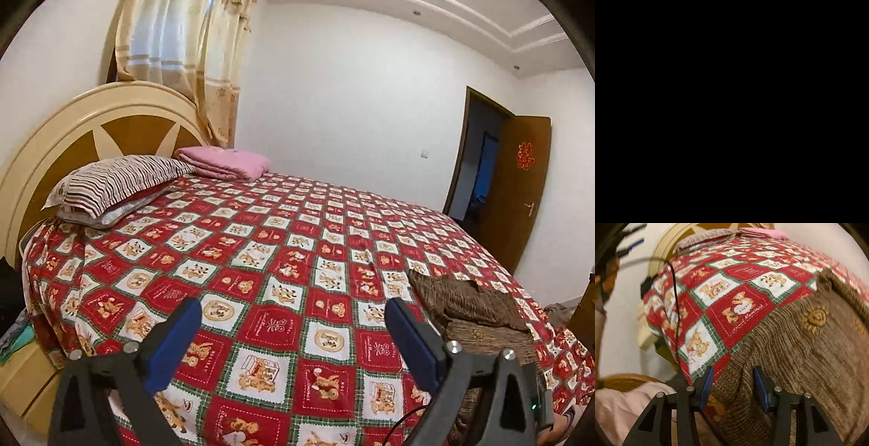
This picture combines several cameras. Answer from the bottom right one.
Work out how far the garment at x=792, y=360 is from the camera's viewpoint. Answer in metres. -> 0.102
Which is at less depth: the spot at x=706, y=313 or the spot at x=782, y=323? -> spot at x=782, y=323
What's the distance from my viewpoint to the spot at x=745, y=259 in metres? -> 0.247
